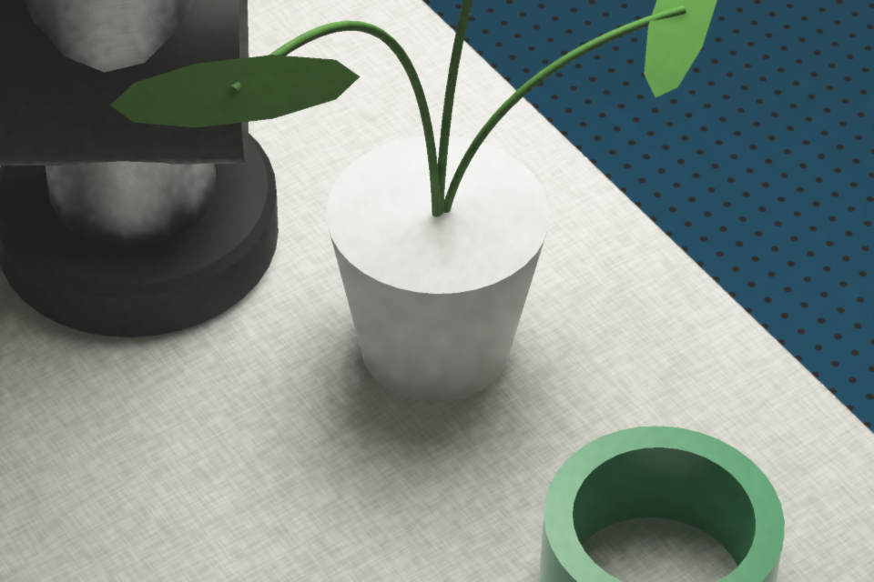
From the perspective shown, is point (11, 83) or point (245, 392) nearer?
point (11, 83)

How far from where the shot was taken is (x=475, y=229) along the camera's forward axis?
1147 mm

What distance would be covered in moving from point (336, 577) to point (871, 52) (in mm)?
1446

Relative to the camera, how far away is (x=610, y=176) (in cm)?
233.7

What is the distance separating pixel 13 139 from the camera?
1.144 meters

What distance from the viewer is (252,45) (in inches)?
53.52

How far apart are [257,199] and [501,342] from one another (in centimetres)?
14.3

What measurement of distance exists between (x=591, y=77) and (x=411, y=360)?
1.288 m

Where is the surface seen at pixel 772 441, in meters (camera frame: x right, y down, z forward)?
(0.151, 0.068, 1.182)

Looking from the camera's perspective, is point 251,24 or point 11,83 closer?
point 11,83

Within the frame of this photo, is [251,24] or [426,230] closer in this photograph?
[426,230]

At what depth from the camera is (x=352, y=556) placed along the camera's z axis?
1134 mm

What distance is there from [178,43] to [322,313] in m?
0.168

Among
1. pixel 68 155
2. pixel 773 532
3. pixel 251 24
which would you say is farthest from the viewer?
pixel 251 24

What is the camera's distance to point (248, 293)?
4.048ft

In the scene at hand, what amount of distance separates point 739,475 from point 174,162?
0.945ft

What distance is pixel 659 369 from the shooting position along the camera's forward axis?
1210 mm

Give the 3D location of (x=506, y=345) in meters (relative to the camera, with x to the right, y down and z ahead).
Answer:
(0.031, 0.024, 1.186)

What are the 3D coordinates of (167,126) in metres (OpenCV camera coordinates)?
(-0.117, -0.071, 1.140)

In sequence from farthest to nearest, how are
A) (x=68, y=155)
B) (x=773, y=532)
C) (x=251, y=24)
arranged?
(x=251, y=24) > (x=68, y=155) > (x=773, y=532)

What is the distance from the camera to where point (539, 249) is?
3.747 feet

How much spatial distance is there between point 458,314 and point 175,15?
0.176 metres

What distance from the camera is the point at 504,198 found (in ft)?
3.806
